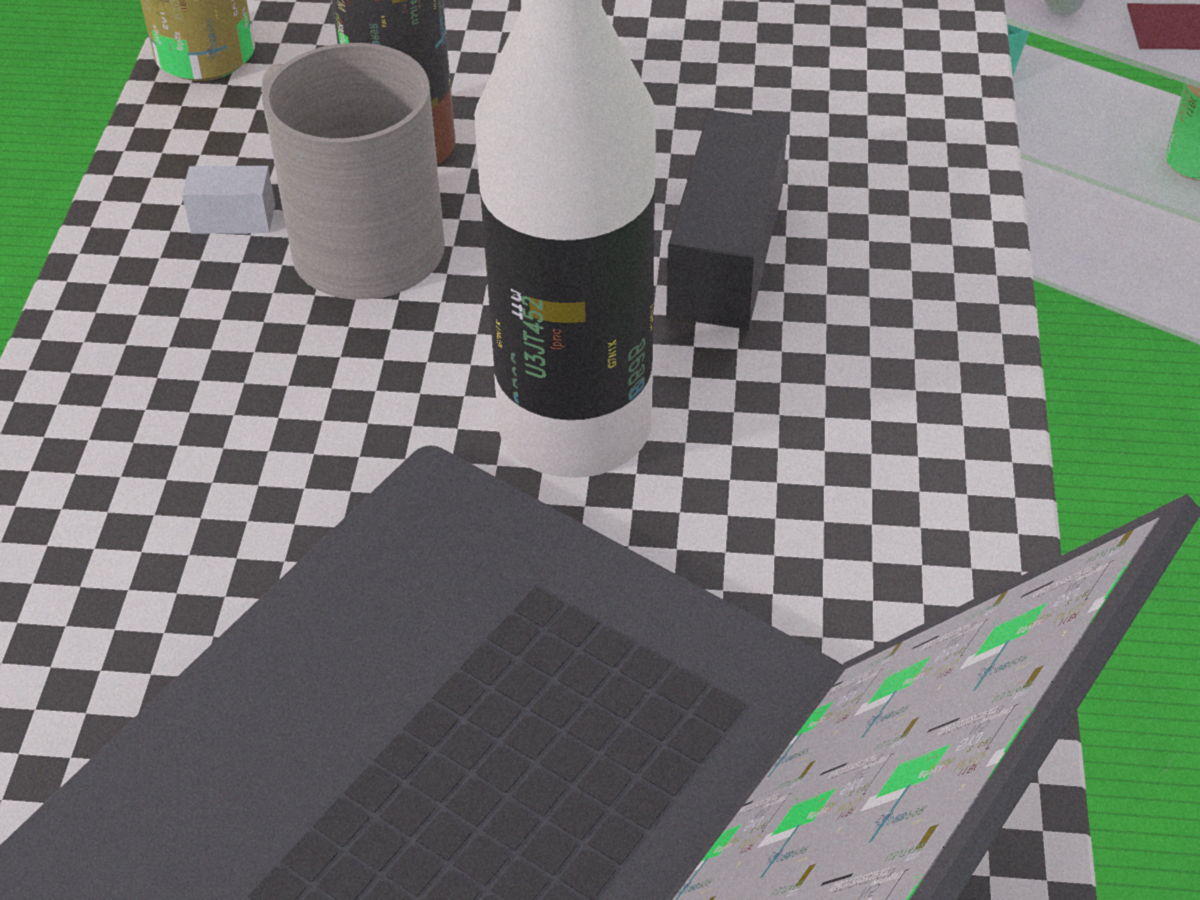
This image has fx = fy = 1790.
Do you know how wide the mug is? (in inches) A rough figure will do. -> Maybe 3 inches.
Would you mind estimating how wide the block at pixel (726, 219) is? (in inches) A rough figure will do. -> 2 inches or so.
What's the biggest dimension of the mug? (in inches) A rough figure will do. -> I'd guess 5 inches.
